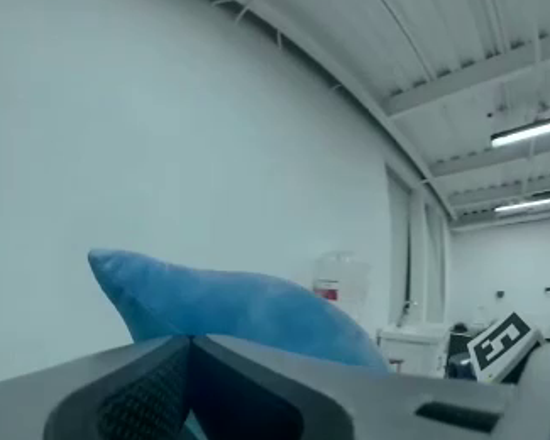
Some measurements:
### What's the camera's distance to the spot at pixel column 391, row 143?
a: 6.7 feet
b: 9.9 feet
b

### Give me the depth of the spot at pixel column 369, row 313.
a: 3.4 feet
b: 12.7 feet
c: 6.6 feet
c

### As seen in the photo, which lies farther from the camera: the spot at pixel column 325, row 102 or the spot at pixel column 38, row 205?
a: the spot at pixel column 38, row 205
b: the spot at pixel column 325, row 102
b

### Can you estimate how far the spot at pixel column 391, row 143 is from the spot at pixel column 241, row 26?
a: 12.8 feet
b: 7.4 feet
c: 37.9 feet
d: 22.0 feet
b

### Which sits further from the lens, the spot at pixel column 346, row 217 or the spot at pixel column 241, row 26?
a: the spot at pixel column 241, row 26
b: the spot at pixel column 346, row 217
b

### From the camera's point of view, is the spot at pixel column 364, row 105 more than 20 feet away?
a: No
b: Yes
a

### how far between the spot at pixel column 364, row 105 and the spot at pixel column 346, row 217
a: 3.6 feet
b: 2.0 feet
a

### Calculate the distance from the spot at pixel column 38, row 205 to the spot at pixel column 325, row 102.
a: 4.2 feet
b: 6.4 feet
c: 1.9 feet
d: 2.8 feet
b

